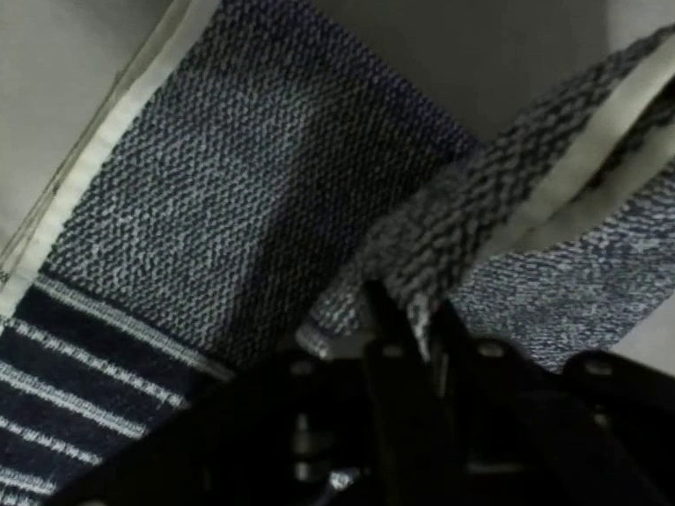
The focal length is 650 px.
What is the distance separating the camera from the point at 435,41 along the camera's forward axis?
26.0 centimetres

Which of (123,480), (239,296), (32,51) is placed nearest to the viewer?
(123,480)

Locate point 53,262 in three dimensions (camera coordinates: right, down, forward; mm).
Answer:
(-102, 3, 225)

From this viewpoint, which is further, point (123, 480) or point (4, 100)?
point (4, 100)

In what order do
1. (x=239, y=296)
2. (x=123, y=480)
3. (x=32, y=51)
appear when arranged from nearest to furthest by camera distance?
(x=123, y=480)
(x=32, y=51)
(x=239, y=296)

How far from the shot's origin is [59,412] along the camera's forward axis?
9.56 inches

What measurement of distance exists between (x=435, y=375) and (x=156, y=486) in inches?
2.96

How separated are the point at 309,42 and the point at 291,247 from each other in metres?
0.075

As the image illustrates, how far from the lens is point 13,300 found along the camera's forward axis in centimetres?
22.6

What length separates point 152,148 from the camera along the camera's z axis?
0.720ft

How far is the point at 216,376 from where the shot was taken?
25.7 centimetres

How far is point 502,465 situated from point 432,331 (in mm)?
51

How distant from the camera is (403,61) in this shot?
0.841 feet

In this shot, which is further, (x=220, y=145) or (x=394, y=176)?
(x=394, y=176)

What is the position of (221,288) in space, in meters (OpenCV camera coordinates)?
(-0.044, 0.013, 0.244)

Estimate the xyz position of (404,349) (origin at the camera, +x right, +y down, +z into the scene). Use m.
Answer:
(0.013, 0.019, 0.130)

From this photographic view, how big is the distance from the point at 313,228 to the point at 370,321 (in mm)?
99

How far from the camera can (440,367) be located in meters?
0.146

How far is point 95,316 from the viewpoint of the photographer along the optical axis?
236mm

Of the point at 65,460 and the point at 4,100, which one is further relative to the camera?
the point at 65,460

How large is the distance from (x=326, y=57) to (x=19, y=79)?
0.349 feet

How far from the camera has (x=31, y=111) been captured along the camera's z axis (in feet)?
0.719
